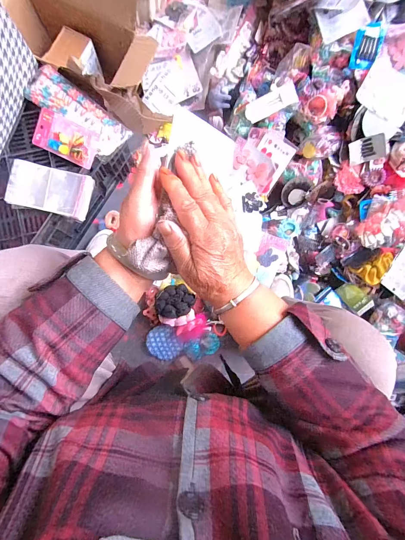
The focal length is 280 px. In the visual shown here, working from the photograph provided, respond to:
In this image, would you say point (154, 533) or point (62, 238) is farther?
point (62, 238)

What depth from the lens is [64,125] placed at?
605 millimetres

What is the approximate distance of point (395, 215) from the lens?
740 mm

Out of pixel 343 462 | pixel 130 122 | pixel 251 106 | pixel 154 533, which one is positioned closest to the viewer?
pixel 154 533

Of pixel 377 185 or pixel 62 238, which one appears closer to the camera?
pixel 62 238

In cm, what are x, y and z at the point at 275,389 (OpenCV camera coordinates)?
(7.5, 12.3, 28.9)

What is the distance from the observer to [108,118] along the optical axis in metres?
0.620

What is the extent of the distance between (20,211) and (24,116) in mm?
219

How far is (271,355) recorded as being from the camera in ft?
0.926

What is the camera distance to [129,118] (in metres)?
0.673

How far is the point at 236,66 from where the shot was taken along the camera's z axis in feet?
2.572

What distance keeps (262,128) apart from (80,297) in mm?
709

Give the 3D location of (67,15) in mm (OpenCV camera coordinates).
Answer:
(-325, -614, 678)

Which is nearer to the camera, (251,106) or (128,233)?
(128,233)

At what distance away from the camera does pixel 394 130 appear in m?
0.713

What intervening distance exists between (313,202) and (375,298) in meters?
0.321

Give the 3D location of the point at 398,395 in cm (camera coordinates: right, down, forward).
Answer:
(47.8, 30.7, 68.5)

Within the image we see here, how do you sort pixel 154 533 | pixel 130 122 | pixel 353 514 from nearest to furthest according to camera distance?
pixel 154 533 → pixel 353 514 → pixel 130 122

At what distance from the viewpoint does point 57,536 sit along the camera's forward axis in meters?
0.146

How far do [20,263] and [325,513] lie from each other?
0.367 meters

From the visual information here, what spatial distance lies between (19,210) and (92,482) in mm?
592

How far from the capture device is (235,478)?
193 mm

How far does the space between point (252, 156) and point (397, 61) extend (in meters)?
0.406
